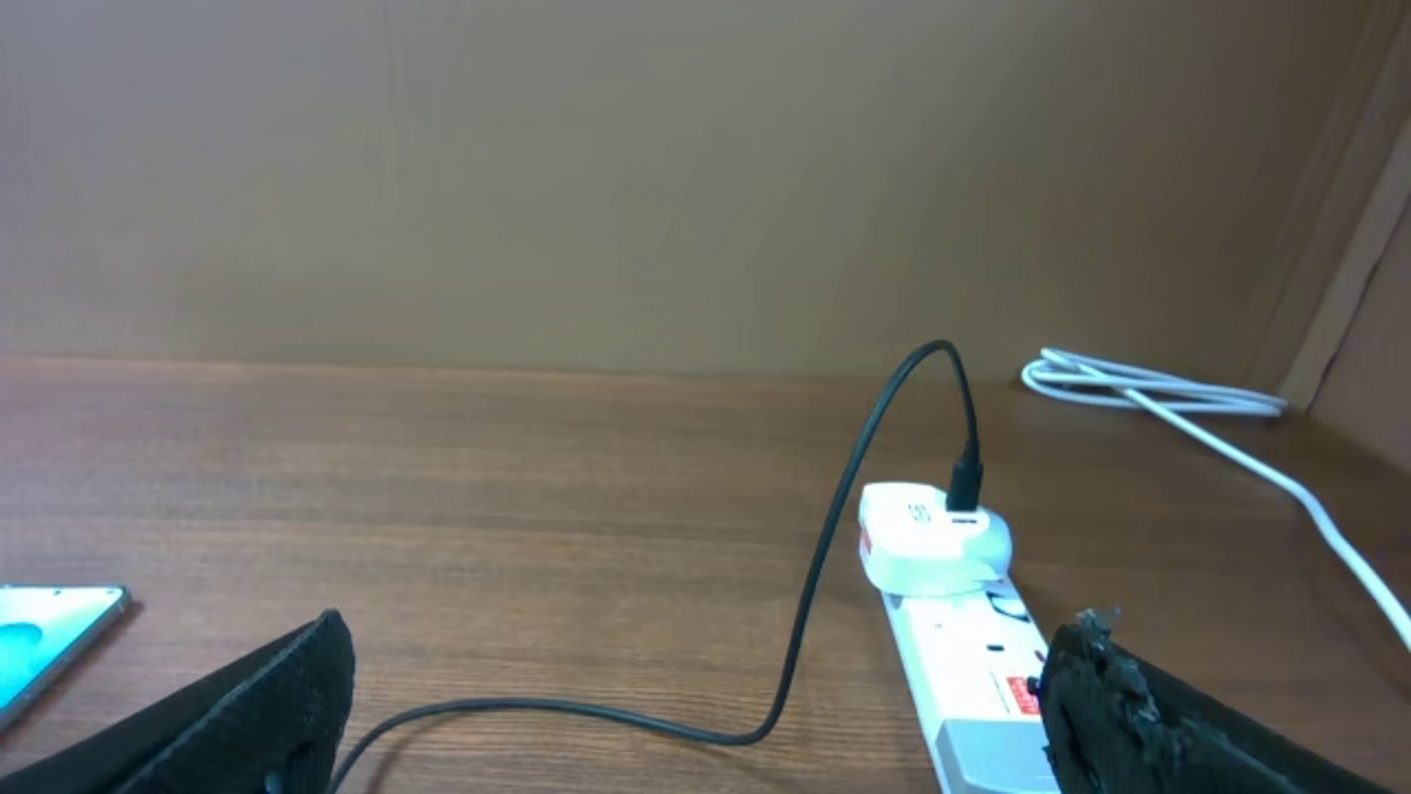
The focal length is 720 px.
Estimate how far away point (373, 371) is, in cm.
62.5
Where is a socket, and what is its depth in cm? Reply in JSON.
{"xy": [982, 651], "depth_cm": 31.7}
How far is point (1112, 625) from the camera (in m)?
0.370
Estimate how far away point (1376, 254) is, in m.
0.587
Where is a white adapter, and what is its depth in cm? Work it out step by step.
Location: (931, 537)
Opposite edges: (860, 539), (1008, 539)
Apparent span = 1008 - 860 = 148 px
Real span ~ 7.0 cm
Distance from the camera = focal length * real span / apparent span = 720 * 7.0 / 148 = 34.1 cm
